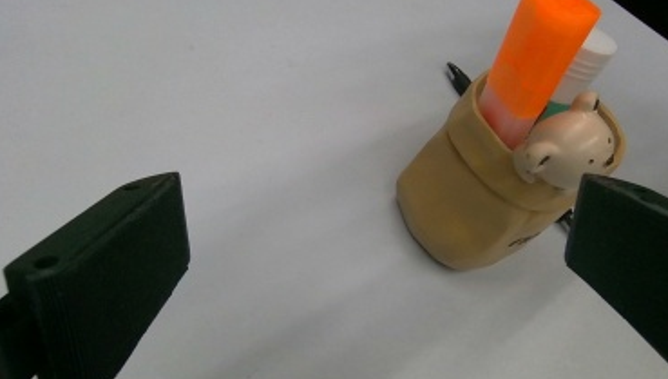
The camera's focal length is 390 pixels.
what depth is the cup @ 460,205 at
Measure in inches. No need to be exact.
The camera is 7 in from the cup @ 460,205.
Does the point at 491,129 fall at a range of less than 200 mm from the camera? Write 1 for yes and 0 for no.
1
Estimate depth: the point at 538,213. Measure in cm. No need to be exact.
That's 16 cm.
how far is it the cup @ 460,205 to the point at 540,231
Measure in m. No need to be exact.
It's about 0.04 m.
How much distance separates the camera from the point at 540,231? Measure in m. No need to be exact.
0.17 m or so.
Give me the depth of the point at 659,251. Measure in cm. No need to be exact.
It's about 7 cm away.
